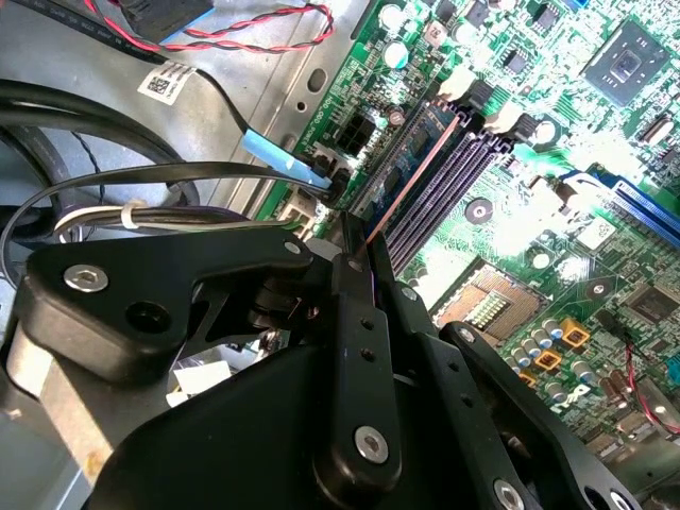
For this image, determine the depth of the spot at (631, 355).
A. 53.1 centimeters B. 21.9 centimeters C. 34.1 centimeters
B

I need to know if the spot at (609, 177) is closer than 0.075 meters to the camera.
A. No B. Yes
A

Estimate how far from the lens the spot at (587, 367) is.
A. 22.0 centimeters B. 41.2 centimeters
A

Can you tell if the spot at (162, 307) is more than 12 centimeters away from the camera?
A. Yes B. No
B

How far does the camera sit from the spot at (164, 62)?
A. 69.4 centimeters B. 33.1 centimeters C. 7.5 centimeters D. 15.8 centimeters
D

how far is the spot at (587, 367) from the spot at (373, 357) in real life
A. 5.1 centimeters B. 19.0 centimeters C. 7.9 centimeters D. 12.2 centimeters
B

